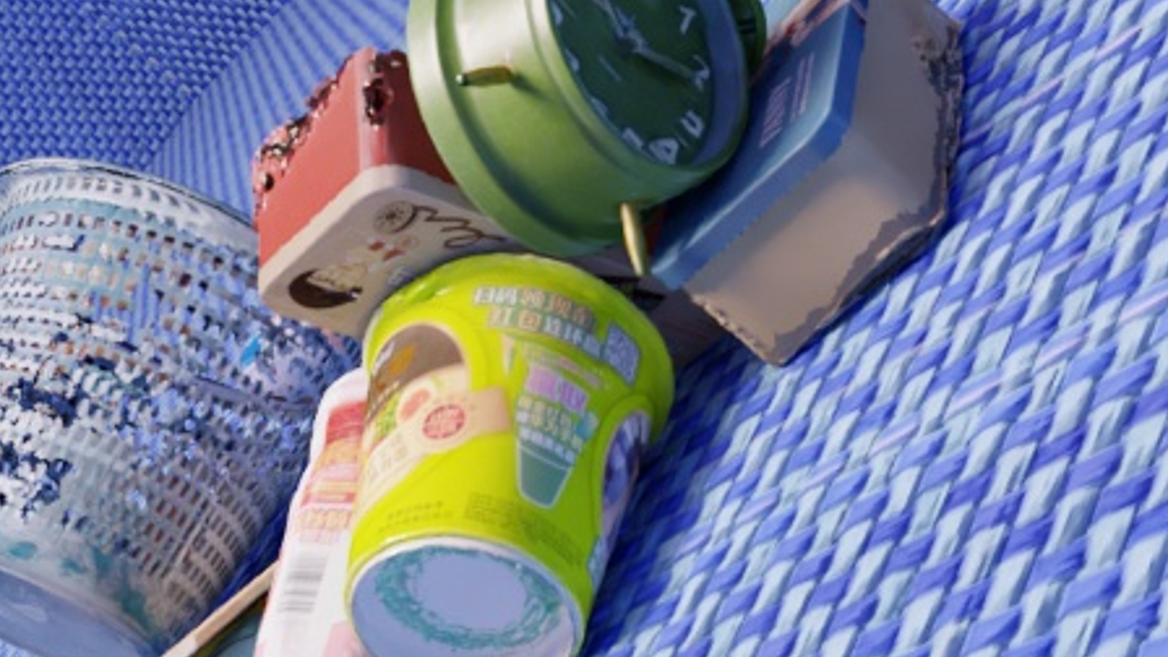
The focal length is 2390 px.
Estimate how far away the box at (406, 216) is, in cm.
86.8
